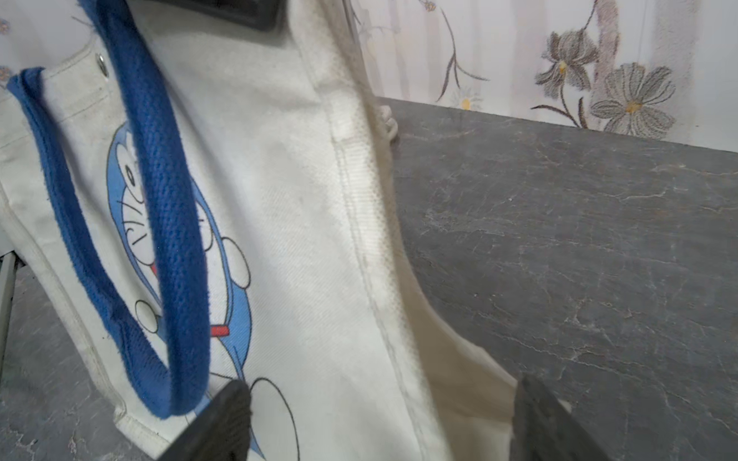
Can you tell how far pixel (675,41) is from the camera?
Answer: 0.43m
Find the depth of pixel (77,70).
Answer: 0.20m
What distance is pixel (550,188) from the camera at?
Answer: 0.44m
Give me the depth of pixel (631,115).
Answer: 0.50m
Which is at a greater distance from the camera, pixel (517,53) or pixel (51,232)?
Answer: pixel (517,53)
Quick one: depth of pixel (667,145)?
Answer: 0.45m
